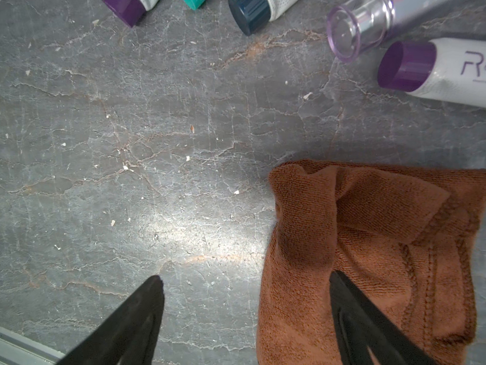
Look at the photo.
1. If the jaws kept going straight ahead, would they pass within 2 in of the brown cloth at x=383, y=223? Write 1 for yes and 0 for no.
0
2. How far forward along the approach axis does the tube at x=480, y=74 sit relative to the gripper's fingertips? Report lengths in inches. A rough figure will do. Digits only.
3
3. Moving forward 0.8 in along where it's aimed, does the hand stay short of the brown cloth? Write 1 for yes and 0 for no.
1
4. My hand camera: how far up or down to the tube at x=480, y=74 from my aim? Report lengths in inches. A rough figure will do.
up: 3
5. What is the lateral distance, with direction, from the gripper tips to the tube at x=480, y=74? Report lengths in inches. A rough figure will do.
right: 6
